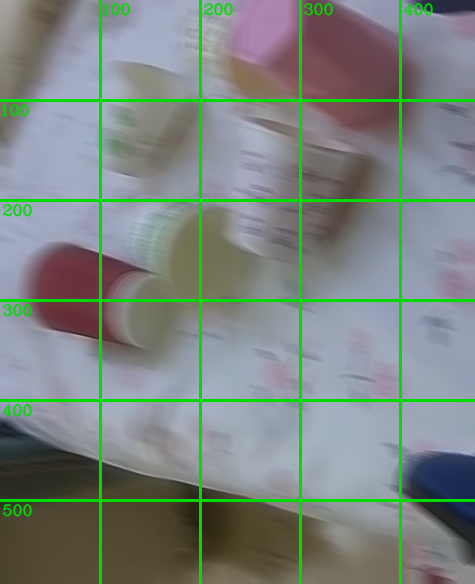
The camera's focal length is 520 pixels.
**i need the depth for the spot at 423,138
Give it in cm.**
26.7 centimetres

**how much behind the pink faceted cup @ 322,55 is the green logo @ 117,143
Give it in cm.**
17.0 centimetres

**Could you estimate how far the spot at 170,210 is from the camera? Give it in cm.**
34.9 centimetres

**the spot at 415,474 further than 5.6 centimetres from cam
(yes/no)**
Yes

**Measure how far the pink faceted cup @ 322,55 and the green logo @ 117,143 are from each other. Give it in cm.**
22.1 centimetres

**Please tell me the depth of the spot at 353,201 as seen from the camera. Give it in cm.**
29.9 centimetres

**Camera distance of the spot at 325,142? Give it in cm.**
30.6 centimetres

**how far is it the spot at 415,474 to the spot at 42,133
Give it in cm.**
64.3 centimetres

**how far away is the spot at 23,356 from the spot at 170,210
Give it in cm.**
35.4 centimetres

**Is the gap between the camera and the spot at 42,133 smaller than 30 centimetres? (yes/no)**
No

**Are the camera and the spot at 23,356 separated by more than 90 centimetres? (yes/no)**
No

